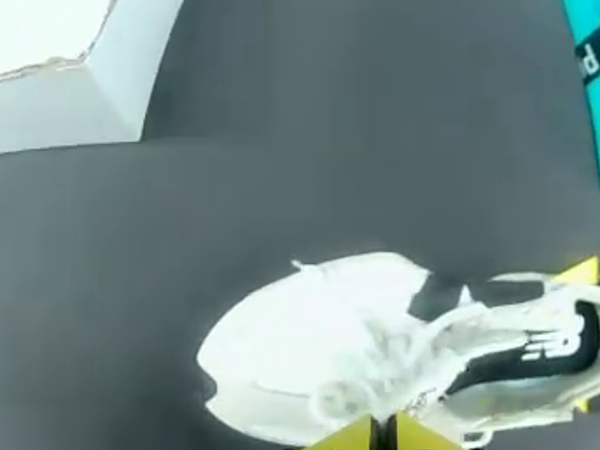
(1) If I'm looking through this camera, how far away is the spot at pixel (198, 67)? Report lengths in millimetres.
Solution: 251 millimetres
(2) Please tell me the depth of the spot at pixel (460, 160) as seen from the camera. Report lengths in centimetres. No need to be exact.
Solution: 26 centimetres
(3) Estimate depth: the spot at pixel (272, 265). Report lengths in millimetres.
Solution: 234 millimetres
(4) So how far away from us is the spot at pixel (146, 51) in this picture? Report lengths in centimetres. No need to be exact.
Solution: 22 centimetres
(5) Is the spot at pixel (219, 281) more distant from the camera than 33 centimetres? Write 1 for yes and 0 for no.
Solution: 0
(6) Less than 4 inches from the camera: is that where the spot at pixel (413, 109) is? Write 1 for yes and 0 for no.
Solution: 0
